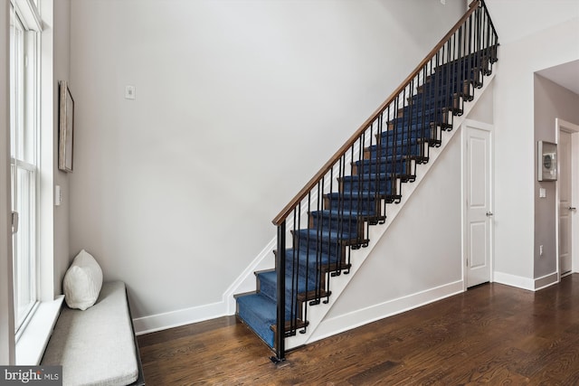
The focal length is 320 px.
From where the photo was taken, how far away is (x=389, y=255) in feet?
10.1

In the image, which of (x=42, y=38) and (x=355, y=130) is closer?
(x=42, y=38)

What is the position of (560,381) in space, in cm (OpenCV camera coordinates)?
(171, 119, 203)

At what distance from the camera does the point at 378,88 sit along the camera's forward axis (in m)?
4.20

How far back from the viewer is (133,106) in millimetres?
2670

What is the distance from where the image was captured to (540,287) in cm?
393

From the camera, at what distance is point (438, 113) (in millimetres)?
3691

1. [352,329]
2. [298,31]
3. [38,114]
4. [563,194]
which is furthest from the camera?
[563,194]

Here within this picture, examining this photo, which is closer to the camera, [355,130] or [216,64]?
[216,64]

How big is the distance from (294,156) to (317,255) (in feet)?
4.04

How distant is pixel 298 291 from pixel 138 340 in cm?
135

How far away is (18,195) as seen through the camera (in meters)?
1.67

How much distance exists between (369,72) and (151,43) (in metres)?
2.61

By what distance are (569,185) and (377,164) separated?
3.71 metres

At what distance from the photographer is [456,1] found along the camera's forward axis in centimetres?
510

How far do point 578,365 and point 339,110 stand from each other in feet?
9.97

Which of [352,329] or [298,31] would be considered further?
[298,31]

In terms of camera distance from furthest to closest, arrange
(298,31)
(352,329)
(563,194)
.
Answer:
1. (563,194)
2. (298,31)
3. (352,329)

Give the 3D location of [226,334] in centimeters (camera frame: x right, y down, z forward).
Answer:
(-53, 118, 268)

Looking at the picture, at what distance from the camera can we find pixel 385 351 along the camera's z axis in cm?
240

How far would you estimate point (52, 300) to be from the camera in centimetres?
193

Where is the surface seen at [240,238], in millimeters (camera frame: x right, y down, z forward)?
(-484, 444, 3150)

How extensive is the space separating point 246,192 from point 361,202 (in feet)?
3.65
